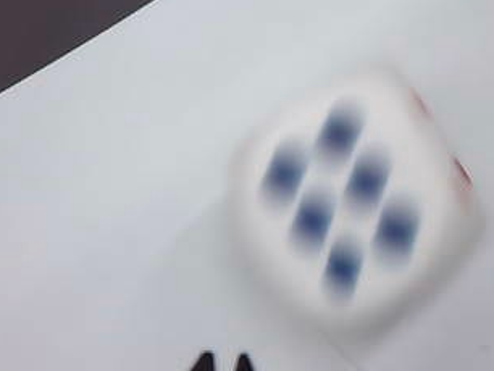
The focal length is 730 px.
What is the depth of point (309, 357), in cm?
32.5
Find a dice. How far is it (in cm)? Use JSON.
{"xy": [352, 212], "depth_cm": 36.2}
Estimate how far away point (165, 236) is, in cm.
35.5
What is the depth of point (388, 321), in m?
0.334
